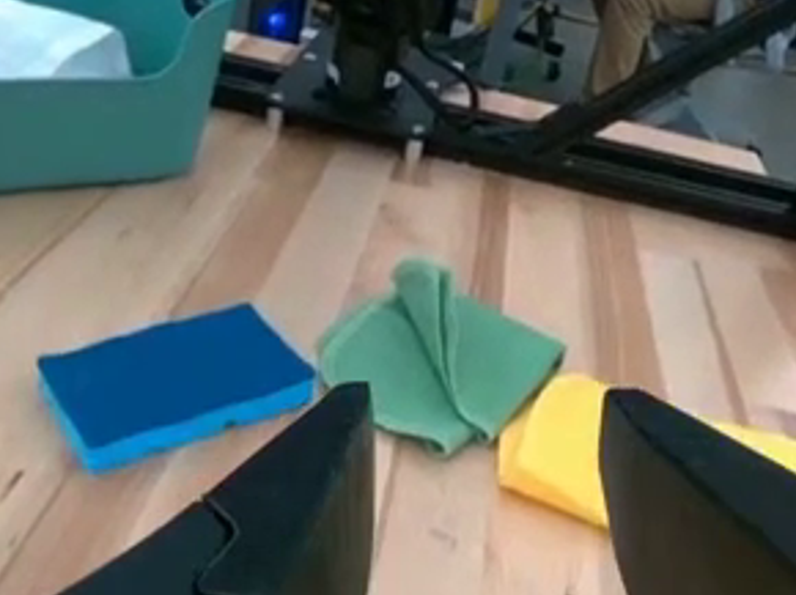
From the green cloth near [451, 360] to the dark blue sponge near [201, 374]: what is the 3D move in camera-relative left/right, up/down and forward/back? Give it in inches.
left by 4.6 inches / down by 0.1 inches / back by 1.6 inches
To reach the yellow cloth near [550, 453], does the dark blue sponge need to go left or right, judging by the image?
right
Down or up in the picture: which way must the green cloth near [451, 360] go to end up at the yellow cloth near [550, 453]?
down
